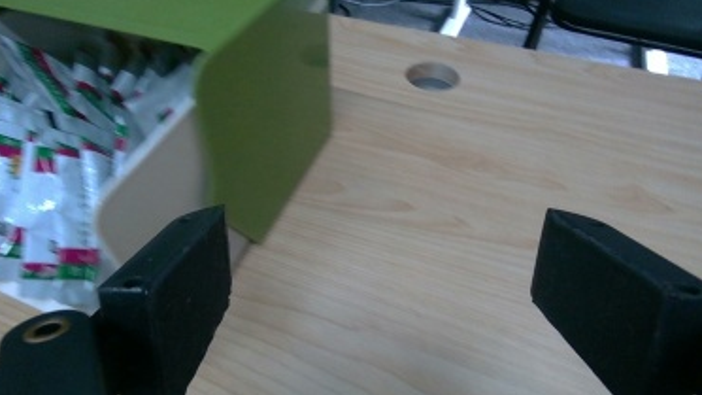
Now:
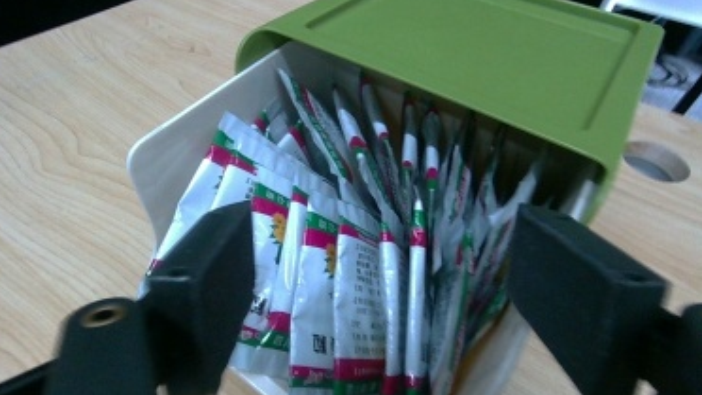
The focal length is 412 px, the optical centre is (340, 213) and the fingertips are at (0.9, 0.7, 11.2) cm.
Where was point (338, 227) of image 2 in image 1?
[57, 151]
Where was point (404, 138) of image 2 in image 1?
[119, 75]
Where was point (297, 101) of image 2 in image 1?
[24, 61]
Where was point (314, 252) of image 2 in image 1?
[47, 176]
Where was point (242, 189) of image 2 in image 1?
out of view
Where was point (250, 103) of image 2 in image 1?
out of view
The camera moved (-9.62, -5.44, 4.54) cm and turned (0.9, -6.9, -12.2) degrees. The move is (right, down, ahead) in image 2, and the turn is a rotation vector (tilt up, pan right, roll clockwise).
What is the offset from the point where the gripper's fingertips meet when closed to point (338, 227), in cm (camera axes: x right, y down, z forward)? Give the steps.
Match in image 1: (57, 151)
Lens distortion: small
With the camera's turn undone = (57, 151) rotated by (-0.9, 6.9, 12.2) degrees = (142, 112)
Parallax in x = 142 − 338 = -196 px
Pixels from centre = 142 − 340 = -198 px
Depth = (focal length × move right − pixels from centre × move ahead) ÷ parallax = (412 × (-9.62) − (-198) × 4.54) ÷ (-196) = (-3963.44 − (-898.92)) ÷ (-196) = -3064.52 ÷ (-196) = 15.6 cm
Right of the camera = (x − centre x) × depth ÷ focal length = (338 − 340) × 15.6 ÷ 412 = -0.1 cm
Down from the camera = (y − centre y) × depth ÷ focal length = (227 − 213) × 15.6 ÷ 412 = 0.5 cm
From the fingertips = (right, down, depth) − fingertips = (-0.1, 0.5, 15.6) − (0.9, 0.7, 11.2) = (-1.0, -0.2, 4.4) cm
Between the fingers? no
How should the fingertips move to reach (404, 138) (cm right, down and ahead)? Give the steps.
Match in image 1: (119, 75)
Lens distortion: small
With the camera's turn undone = (119, 75) rotated by (-0.9, 6.9, 12.2) degrees = (211, 53)
Parallax in x = 211 − 404 = -193 px
Pixels from centre = 211 − 340 = -129 px
Depth = (focal length × move right − pixels from centre × move ahead) ÷ parallax = (412 × (-9.62) − (-129) × 4.54) ÷ (-193) = (-3963.44 − (-585.66)) ÷ (-193) = -3377.78 ÷ (-193) = 17.5 cm
Right of the camera = (x − centre x) × depth ÷ focal length = (404 − 340) × 17.5 ÷ 412 = 2.7 cm
Down from the camera = (y − centre y) × depth ÷ focal length = (138 − 213) × 17.5 ÷ 412 = -3.2 cm
From the fingertips = (right, down, depth) − fingertips = (2.7, -3.2, 17.5) − (0.9, 0.7, 11.2) = (1.8, -3.9, 6.3) cm
Between the fingers? no
